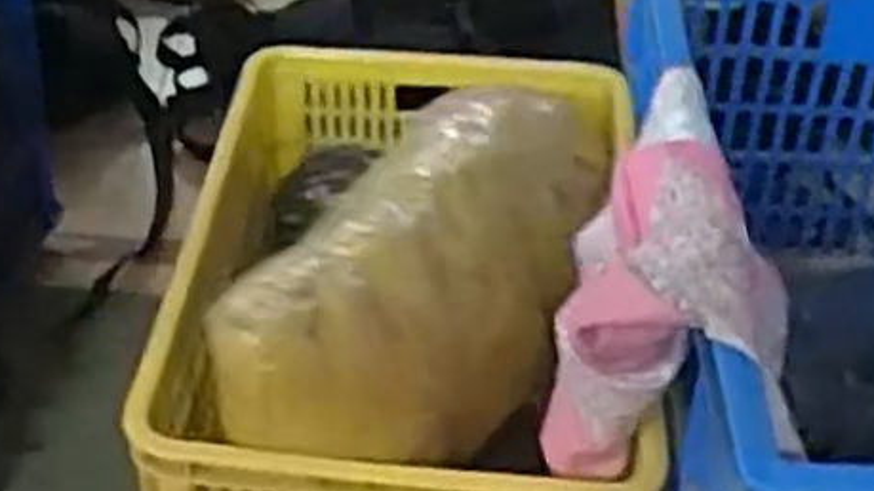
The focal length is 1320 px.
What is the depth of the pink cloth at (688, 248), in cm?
102.0
